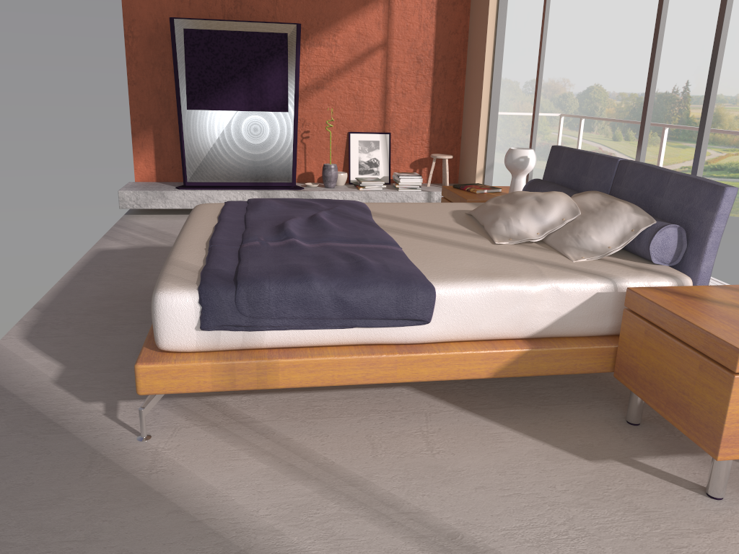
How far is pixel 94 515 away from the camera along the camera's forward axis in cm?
197

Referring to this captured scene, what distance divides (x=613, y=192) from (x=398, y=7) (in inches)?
159

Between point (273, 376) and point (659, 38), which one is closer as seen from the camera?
point (273, 376)

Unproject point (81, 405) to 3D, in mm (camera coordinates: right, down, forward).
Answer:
(-1185, 528, 2636)

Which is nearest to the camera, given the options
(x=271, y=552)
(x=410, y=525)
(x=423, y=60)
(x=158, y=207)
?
(x=271, y=552)

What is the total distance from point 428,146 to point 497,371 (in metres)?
4.85

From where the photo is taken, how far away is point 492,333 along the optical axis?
259 cm

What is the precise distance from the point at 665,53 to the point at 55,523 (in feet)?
73.8

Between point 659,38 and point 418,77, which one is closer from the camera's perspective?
point 659,38

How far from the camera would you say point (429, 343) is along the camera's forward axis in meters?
2.58

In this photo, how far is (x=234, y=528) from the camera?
1.94 meters

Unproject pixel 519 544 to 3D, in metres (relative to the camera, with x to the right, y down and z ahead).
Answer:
(0.45, 0.80, 1.90)

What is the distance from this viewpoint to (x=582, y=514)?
2.05 m

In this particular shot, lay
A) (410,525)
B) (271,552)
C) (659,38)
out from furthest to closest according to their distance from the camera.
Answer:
(659,38) → (410,525) → (271,552)

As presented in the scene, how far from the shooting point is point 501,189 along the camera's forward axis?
4932mm

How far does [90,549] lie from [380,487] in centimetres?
90

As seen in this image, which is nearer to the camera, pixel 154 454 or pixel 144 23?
pixel 154 454

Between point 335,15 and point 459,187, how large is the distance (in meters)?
2.79

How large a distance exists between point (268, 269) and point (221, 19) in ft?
15.5

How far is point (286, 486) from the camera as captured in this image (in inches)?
84.4

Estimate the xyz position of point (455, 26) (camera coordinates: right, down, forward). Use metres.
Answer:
(0.91, -2.64, 6.74)

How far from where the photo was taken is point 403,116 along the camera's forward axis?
22.7 ft

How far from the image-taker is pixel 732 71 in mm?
19522
